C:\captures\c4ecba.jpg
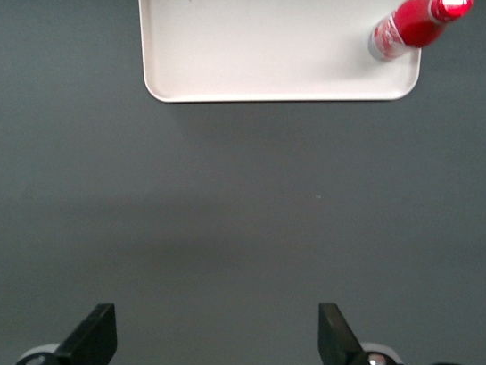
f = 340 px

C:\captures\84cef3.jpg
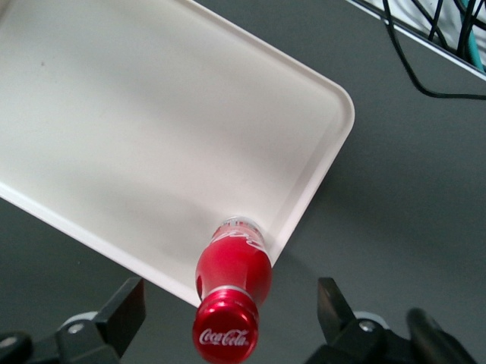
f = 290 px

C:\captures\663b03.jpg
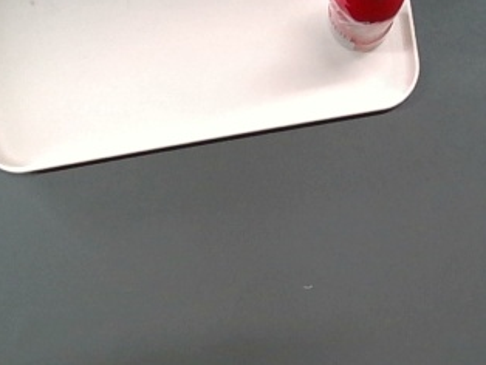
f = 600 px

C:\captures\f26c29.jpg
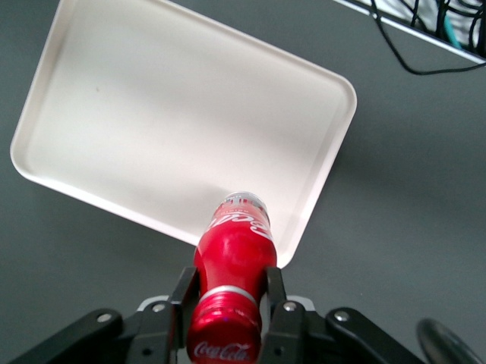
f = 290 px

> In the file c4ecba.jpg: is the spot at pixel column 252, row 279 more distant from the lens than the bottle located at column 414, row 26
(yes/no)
yes
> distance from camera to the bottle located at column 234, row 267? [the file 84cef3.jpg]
17.2 cm
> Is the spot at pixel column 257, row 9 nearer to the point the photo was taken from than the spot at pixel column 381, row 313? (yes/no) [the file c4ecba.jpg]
yes
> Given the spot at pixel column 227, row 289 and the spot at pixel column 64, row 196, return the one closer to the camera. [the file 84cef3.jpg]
the spot at pixel column 227, row 289
